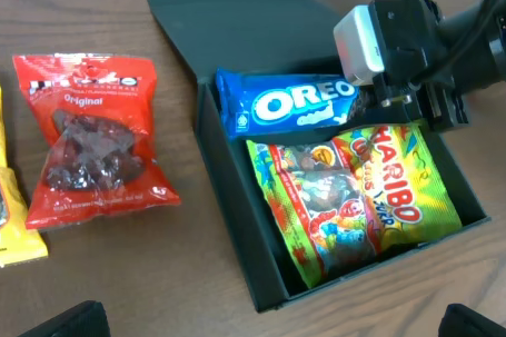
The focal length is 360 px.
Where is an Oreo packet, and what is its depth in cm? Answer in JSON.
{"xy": [291, 102], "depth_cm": 31.8}
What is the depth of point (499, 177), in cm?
43.2
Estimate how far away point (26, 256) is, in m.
0.27
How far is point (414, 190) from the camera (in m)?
0.34
